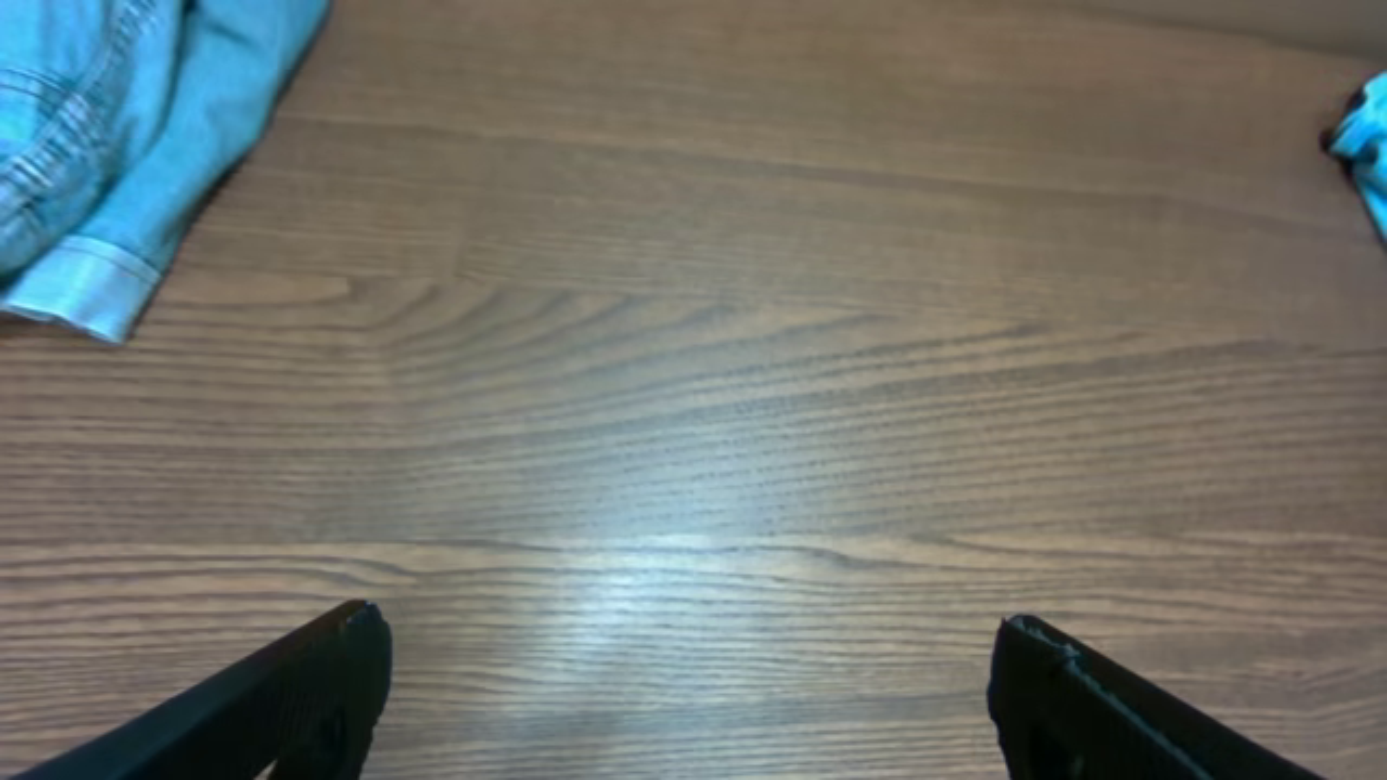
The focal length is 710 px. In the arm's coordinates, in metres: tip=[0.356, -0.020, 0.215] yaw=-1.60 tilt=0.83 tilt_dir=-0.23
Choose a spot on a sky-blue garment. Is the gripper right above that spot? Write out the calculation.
Sky-blue garment: at (141, 79)
Where the gripper would land: (578, 644)
Error right in the picture ≈ -0.208 m
Error up in the picture ≈ 0.230 m
Picture right, in the arm's axes = (cos(yaw), sin(yaw)) = (cos(-1.60), sin(-1.60)) = (-0.029, -1.000)
Picture up, in the arm's axes = (-sin(yaw), cos(yaw)) = (1.000, -0.029)
Move = error right * picture right + error up * picture up = -0.208 * (-0.029, -1.000) + 0.230 * (1.000, -0.029) = (0.236, 0.201) m
Goal = tip + move = (0.356, -0.020) + (0.236, 0.201) = (0.592, 0.181) m
Distance to move = sqrt(0.236^2 + 0.201^2) = 0.310 m
Lined up (within 0.02 m)? 0.310 >= 0.02, so no
